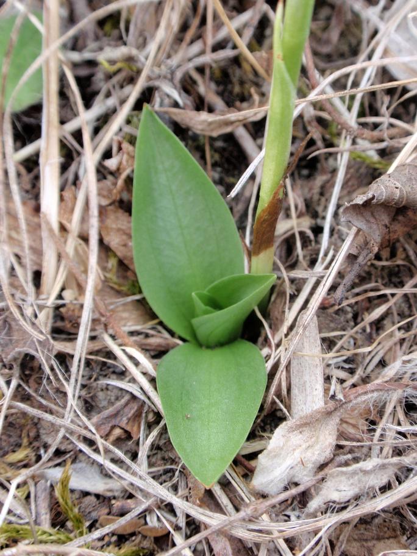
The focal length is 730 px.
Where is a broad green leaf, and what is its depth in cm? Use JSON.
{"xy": [177, 226], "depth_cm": 9.3}
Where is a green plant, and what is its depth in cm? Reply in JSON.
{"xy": [196, 302], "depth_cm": 9.0}
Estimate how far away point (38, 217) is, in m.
0.099
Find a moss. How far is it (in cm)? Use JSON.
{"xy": [69, 503], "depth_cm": 8.2}
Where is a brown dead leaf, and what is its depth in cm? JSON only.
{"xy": [213, 119], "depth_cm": 10.0}
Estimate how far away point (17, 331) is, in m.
0.088
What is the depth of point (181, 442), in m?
0.079
